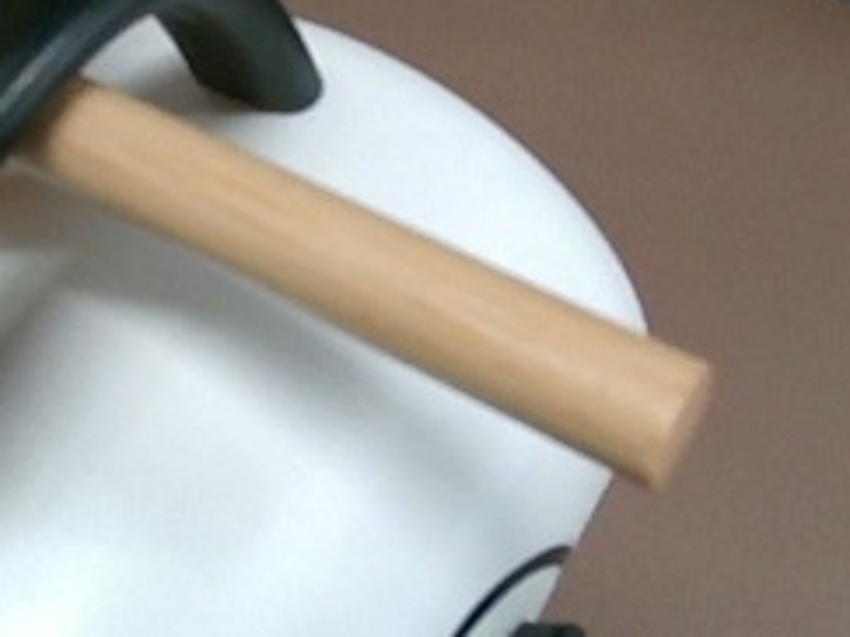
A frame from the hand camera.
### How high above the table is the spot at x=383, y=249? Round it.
Approx. 33 cm.

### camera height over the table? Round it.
Approx. 42 cm.

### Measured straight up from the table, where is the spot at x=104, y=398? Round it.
Approx. 29 cm.

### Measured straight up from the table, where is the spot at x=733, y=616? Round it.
Approx. 0 cm.

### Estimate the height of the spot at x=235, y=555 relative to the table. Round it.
Approx. 29 cm.

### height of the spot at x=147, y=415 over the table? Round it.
Approx. 29 cm.

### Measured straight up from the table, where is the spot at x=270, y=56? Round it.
Approx. 31 cm.

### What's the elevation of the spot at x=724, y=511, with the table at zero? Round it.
Approx. 0 cm.

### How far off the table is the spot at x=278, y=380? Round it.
Approx. 29 cm.

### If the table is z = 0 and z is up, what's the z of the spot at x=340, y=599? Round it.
Approx. 29 cm.

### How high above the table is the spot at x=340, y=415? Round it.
Approx. 29 cm.

